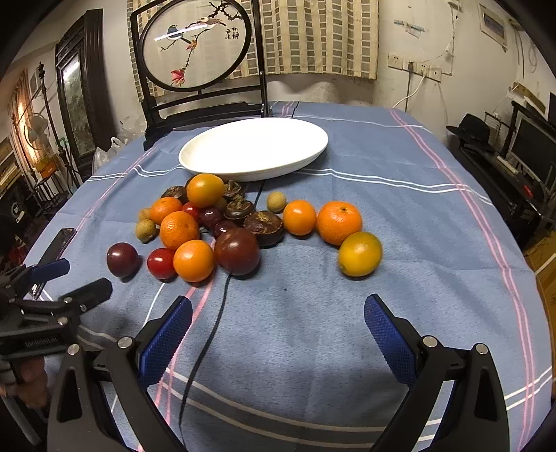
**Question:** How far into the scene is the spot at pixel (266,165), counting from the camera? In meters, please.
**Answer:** 0.319

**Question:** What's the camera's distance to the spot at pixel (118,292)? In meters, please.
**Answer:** 0.178

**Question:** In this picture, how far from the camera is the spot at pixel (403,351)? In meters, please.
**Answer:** 0.065

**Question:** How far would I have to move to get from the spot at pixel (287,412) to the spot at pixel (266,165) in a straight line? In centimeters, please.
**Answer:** 31.1

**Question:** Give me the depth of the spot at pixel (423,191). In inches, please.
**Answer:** 10.3

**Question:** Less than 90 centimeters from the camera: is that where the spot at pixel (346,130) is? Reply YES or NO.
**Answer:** YES

